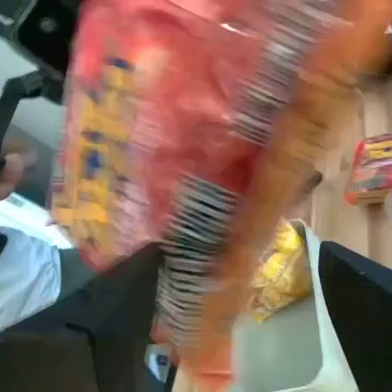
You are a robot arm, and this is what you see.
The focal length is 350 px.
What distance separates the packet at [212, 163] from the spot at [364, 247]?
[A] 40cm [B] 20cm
A
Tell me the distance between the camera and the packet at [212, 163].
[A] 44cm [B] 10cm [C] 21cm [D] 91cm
B
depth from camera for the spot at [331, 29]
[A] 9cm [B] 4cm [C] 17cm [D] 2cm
A
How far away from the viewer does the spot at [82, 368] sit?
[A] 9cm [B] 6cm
B
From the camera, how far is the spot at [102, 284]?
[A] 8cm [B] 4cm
A
